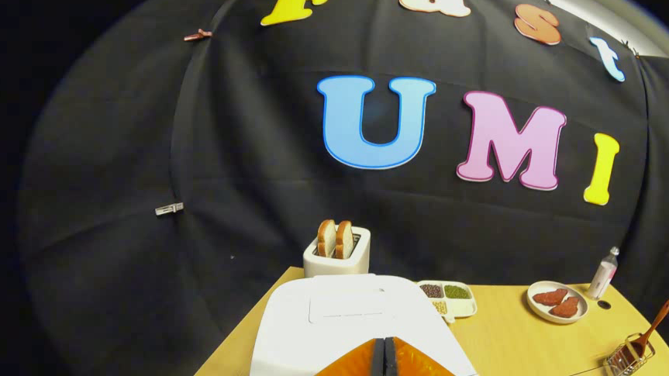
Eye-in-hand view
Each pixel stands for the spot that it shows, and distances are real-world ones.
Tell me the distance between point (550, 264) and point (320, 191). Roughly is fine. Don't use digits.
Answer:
thirty-two inches
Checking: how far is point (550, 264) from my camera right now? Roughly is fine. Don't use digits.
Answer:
twenty-two inches
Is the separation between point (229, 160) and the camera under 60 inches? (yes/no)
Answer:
yes
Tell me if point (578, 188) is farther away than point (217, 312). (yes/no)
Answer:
no
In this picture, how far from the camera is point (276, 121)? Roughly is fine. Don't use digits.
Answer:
twenty-eight inches
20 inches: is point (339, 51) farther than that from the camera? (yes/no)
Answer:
yes
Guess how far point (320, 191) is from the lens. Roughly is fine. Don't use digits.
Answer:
twenty-eight inches
